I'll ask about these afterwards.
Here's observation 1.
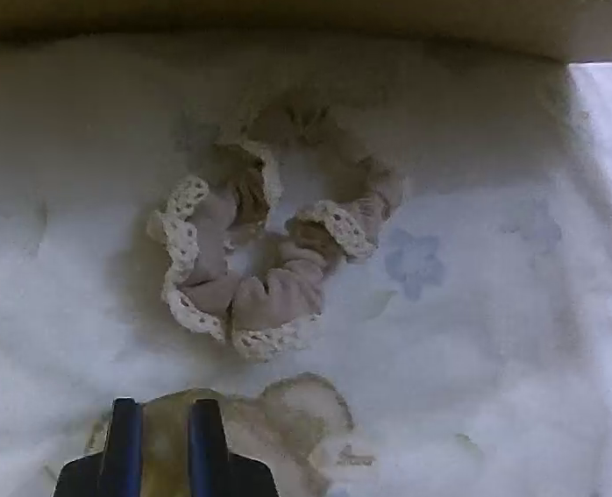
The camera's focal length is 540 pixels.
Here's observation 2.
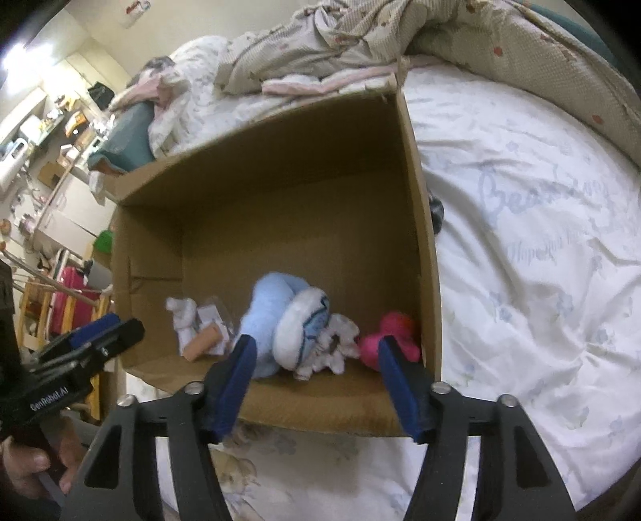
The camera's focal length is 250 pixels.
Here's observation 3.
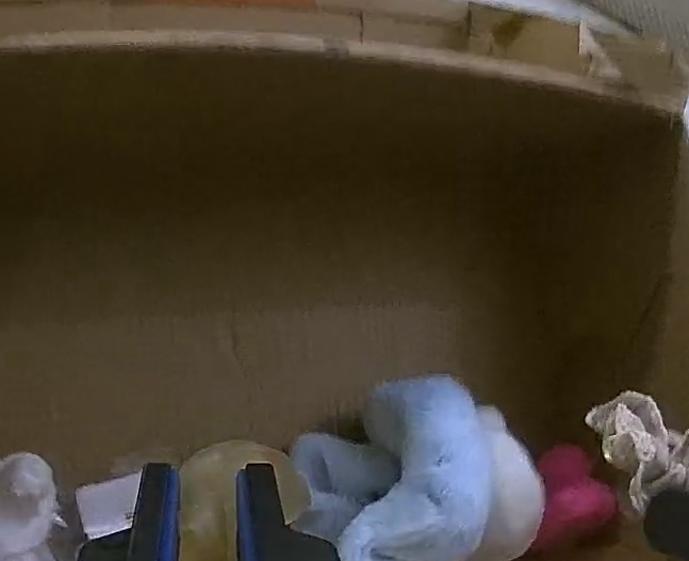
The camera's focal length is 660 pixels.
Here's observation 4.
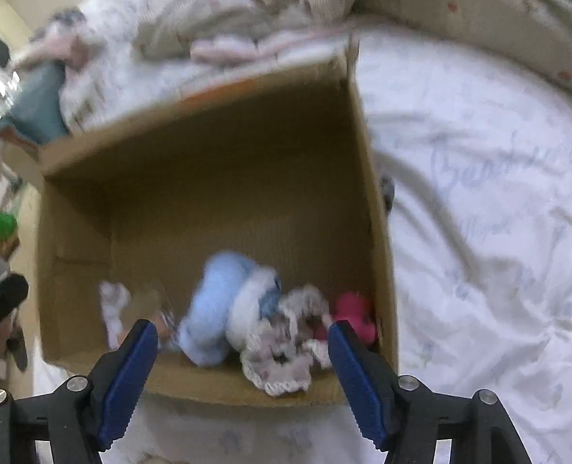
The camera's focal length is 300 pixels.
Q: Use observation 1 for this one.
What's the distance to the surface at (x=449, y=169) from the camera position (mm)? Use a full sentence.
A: The distance from the camera to the surface at (x=449, y=169) is 178mm.
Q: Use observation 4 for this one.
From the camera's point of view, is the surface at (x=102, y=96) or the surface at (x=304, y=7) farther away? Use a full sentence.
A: Of the surface at (x=304, y=7) and the surface at (x=102, y=96), the more remote from the camera is the surface at (x=102, y=96).
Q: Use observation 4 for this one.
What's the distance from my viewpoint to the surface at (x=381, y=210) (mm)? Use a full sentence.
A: The surface at (x=381, y=210) has a depth from the camera of 143mm.
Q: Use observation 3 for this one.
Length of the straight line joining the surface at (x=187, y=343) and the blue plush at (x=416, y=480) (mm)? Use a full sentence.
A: The distance of the surface at (x=187, y=343) from the blue plush at (x=416, y=480) is about 104mm.
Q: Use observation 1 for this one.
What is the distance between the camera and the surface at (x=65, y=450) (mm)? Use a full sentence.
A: From the lens, the surface at (x=65, y=450) is about 116mm away.
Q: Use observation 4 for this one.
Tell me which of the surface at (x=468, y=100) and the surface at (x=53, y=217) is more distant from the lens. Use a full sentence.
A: As for the surface at (x=468, y=100) and the surface at (x=53, y=217), the farther away is the surface at (x=468, y=100).
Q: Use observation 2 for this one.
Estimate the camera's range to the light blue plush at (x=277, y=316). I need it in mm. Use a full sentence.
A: Relative to the camera, the light blue plush at (x=277, y=316) sits at a depth of 163mm.
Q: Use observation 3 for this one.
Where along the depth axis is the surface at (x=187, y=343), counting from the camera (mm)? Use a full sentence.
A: In camera coordinates, the surface at (x=187, y=343) has a depth of 249mm.
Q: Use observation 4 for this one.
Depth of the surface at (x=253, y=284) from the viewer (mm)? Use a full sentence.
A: Measured from the camera, the surface at (x=253, y=284) is 196mm away.
